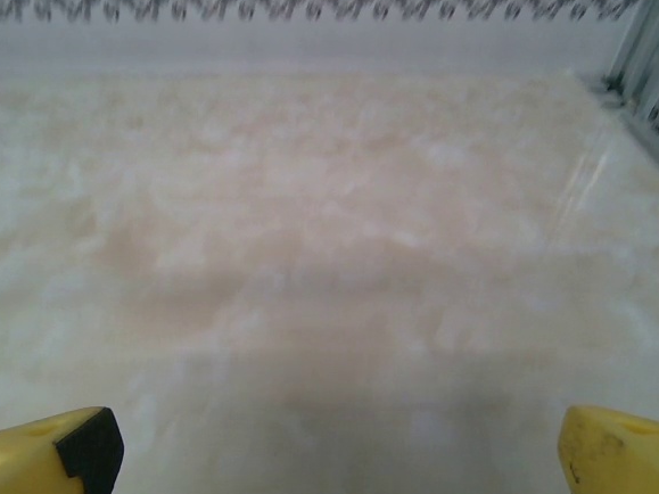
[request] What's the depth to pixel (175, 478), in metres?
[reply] 0.161 m
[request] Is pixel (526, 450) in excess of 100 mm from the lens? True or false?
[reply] true
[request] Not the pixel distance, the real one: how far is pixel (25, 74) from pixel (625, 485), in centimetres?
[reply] 50.2 cm
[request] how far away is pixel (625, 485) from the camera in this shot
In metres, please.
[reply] 0.072 m
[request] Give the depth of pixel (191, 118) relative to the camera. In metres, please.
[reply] 0.347 m
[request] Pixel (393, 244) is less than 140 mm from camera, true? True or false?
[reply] false
